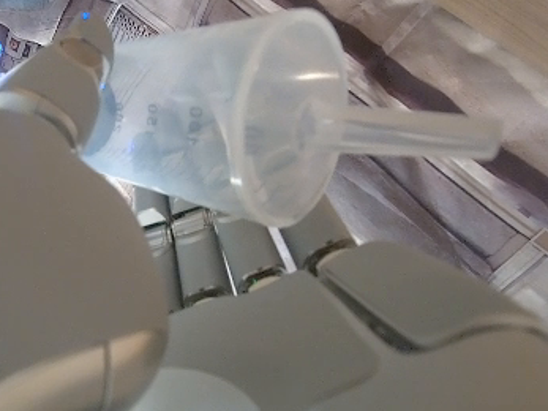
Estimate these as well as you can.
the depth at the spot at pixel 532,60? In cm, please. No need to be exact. 52 centimeters
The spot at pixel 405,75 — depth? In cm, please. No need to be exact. 56 centimeters
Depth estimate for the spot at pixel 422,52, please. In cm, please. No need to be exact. 56 centimeters
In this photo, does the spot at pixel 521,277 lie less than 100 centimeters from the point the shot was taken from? Yes
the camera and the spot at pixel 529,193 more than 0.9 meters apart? No
